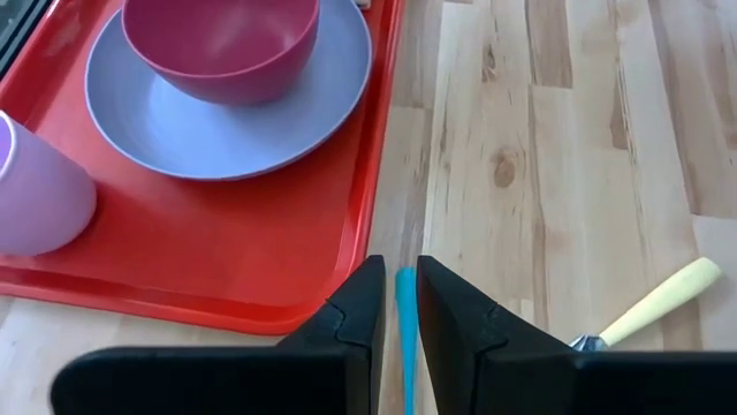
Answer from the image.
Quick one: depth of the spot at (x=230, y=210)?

Its depth is about 31.2cm.

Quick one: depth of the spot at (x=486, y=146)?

Its depth is about 33.5cm.

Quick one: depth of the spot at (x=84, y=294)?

Its depth is about 26.7cm.

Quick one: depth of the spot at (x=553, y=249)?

Its depth is about 29.8cm.

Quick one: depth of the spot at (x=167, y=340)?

Its depth is about 27.5cm.

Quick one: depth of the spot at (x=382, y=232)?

Its depth is about 30.5cm.

